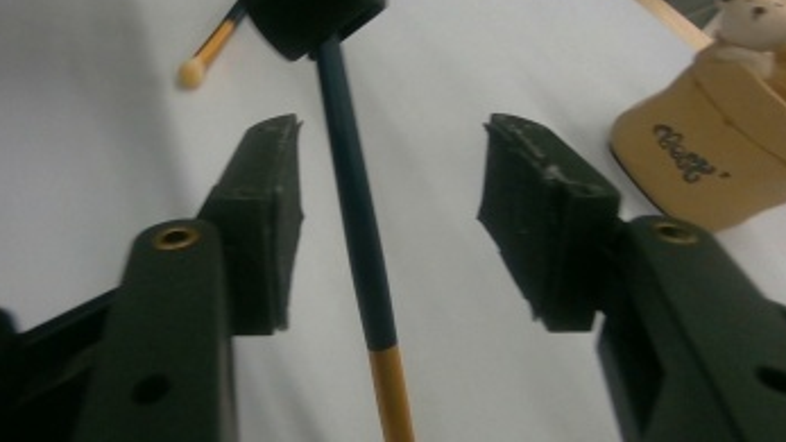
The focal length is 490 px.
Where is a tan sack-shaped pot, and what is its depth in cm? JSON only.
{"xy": [725, 143], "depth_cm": 21.8}
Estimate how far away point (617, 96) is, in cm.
31.6
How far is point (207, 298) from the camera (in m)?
0.06
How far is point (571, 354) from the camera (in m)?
0.19
